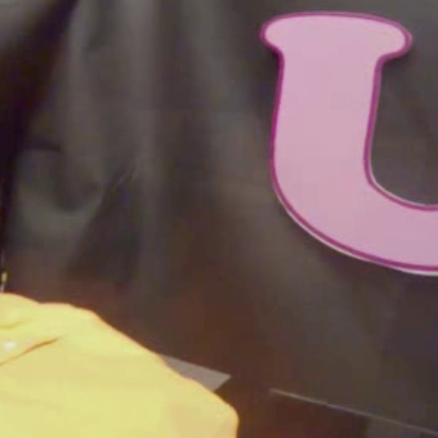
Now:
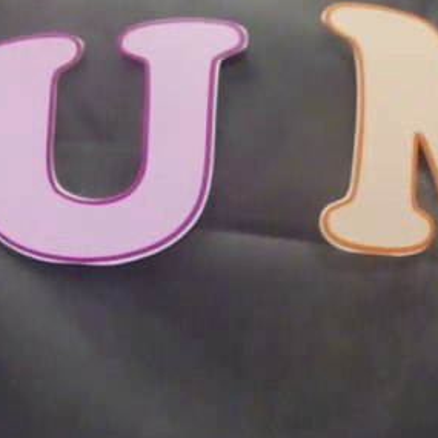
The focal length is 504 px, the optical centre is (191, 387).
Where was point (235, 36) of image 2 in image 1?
out of view
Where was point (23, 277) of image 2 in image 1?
[313, 265]
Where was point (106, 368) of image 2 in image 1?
[382, 377]
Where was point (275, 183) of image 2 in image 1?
out of view
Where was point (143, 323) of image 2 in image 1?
[435, 340]
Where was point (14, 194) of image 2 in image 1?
[321, 177]
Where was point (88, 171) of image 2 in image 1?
[407, 171]
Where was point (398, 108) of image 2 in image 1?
out of view
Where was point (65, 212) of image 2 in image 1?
[378, 209]
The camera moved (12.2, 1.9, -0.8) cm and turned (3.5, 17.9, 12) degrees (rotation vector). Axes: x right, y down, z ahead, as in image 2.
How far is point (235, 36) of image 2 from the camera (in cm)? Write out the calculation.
In image 1: out of view, so can't triangulate
Estimated depth ≈ 35.1 cm
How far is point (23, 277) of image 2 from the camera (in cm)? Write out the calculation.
In image 1: (313, 265)
Lens distortion: too large to triangulate
Estimated depth ≈ 51.0 cm
